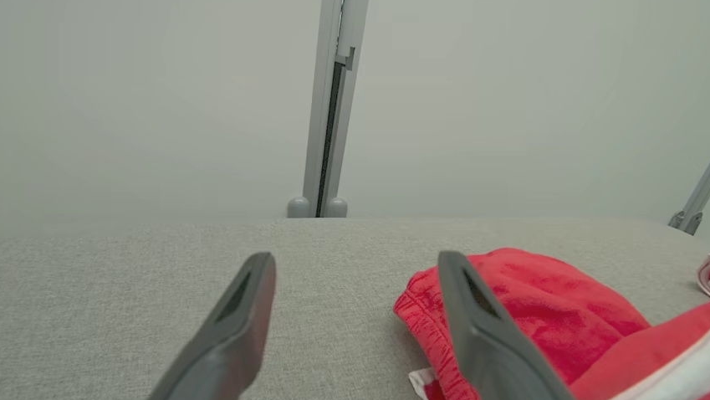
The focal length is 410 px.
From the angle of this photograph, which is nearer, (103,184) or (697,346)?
(697,346)

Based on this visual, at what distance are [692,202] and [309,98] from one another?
1.014 meters

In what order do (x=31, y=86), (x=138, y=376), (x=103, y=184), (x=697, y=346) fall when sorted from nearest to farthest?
(x=697, y=346), (x=138, y=376), (x=31, y=86), (x=103, y=184)

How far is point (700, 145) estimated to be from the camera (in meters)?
0.952

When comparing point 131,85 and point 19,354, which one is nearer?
point 19,354

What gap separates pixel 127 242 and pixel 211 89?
350mm

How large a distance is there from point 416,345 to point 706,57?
98.6 cm

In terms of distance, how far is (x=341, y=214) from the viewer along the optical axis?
0.783 m

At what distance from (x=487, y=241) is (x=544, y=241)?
79 millimetres

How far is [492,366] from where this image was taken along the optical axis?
2.82 inches

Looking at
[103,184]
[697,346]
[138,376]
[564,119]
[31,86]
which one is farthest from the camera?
[564,119]

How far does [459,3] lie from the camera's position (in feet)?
2.211

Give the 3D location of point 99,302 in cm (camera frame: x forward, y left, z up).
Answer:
(25.8, 16.3, -6.5)

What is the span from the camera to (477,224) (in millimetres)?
473

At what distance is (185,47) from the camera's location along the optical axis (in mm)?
592

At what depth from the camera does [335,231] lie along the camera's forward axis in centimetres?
40.2

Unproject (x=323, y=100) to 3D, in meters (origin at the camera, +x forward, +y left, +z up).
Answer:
(0.686, 0.052, 0.159)

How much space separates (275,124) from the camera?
2.218 feet

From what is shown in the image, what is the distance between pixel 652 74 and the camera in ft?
2.715

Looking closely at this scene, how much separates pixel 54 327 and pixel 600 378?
28.9 centimetres

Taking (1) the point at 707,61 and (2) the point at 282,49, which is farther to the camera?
(1) the point at 707,61

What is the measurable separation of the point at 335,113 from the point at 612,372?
0.597 meters

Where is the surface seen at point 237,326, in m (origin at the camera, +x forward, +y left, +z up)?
(0.078, 0.023, -0.025)
